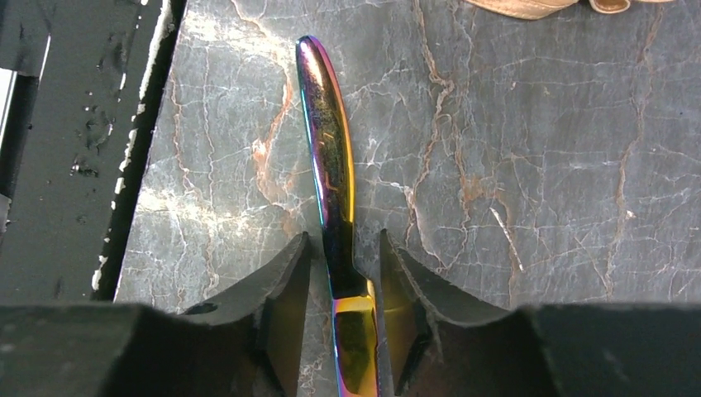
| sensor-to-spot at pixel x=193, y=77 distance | 14.4 cm. |
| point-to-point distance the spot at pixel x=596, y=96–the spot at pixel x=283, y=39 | 13.8 cm. |
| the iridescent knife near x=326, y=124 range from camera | 14.1 cm. |
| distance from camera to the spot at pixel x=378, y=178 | 15.4 cm. |
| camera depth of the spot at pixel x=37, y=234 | 14.6 cm. |
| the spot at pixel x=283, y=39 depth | 14.5 cm. |
